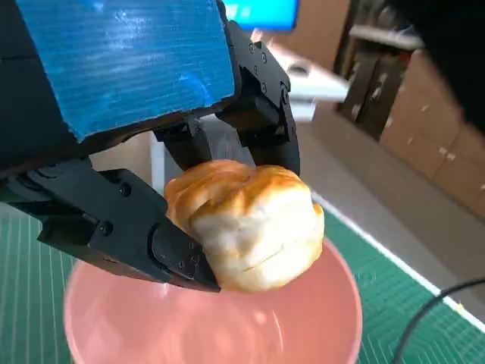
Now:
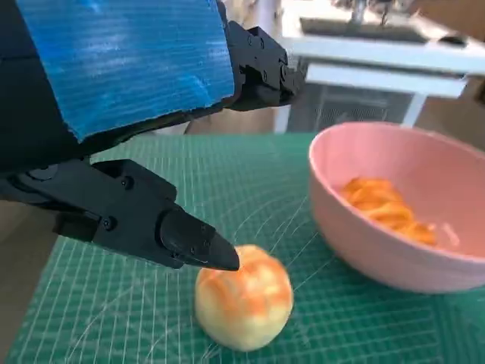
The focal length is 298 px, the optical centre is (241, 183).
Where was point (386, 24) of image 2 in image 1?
hidden
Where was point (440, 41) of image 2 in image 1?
[290, 69]
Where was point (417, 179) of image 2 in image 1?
hidden
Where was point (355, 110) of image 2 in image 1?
[228, 136]
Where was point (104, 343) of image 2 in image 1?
out of view
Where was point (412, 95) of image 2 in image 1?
hidden
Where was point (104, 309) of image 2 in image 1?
out of view
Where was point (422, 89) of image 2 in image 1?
hidden
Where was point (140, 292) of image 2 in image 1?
out of view
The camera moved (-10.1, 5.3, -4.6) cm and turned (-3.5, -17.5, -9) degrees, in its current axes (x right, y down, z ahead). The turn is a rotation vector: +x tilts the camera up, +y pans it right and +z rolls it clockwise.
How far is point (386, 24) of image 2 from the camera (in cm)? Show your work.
Match in image 1: hidden, so can't triangulate
Depth by eye ≈ 95.5 cm
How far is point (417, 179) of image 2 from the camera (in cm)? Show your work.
Match in image 1: hidden, so can't triangulate
Depth by eye ≈ 32.4 cm
